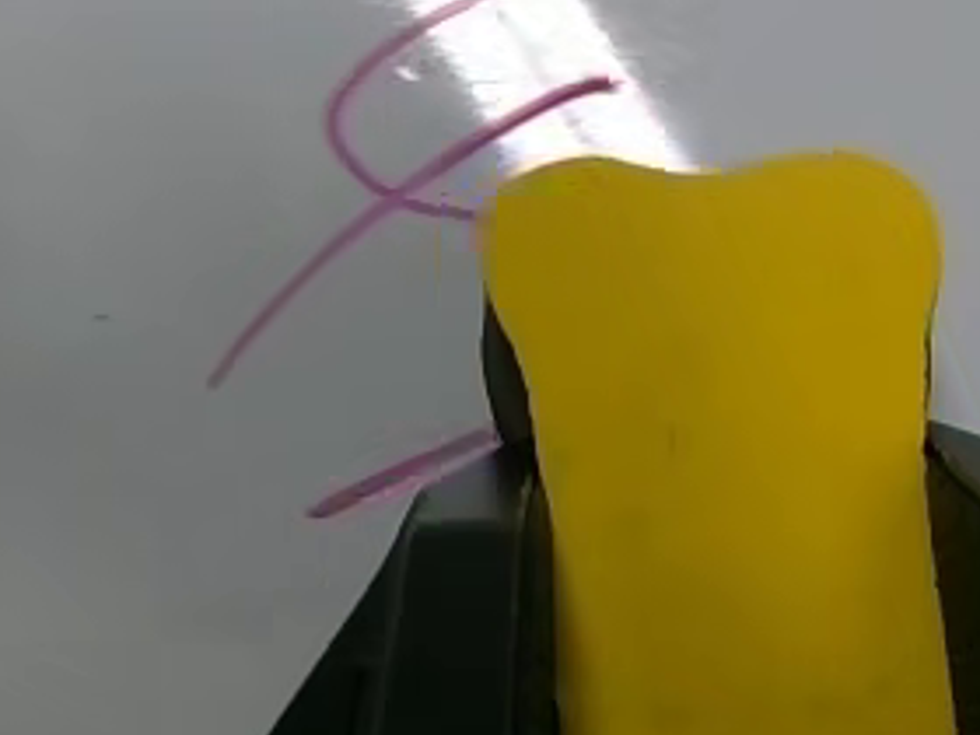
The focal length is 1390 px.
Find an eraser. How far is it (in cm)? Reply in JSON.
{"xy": [733, 614], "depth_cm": 8.5}
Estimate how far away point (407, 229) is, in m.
0.14
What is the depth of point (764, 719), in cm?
8.3
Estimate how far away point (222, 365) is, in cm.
13.6
